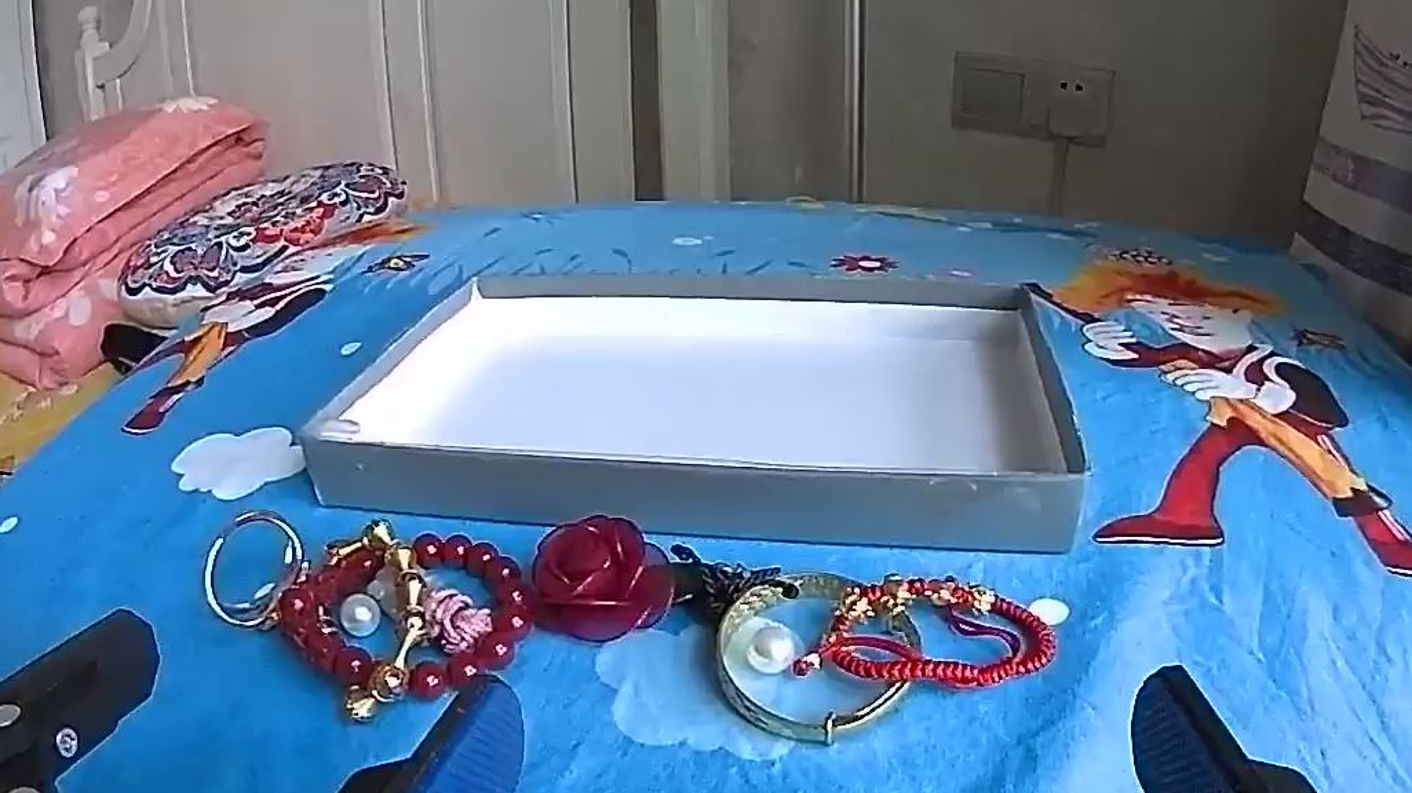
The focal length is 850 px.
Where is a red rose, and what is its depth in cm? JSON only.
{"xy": [598, 580], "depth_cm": 24.2}
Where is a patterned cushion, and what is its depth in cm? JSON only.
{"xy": [222, 244], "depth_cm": 70.5}
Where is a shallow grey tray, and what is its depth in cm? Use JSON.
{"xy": [904, 412], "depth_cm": 36.2}
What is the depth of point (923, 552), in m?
0.286
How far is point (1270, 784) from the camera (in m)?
0.079
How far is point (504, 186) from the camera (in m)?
1.048
